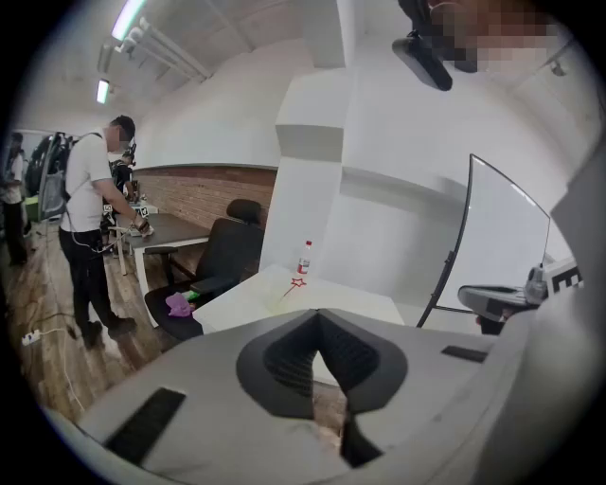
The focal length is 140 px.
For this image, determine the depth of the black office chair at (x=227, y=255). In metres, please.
0.991
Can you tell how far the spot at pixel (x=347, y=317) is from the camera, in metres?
0.091
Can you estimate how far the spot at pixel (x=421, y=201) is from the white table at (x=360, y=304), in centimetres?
77.6
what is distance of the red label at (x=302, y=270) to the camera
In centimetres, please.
77.3
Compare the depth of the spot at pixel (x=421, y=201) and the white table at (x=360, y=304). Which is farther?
spot at pixel (x=421, y=201)
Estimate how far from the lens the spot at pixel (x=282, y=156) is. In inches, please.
32.8
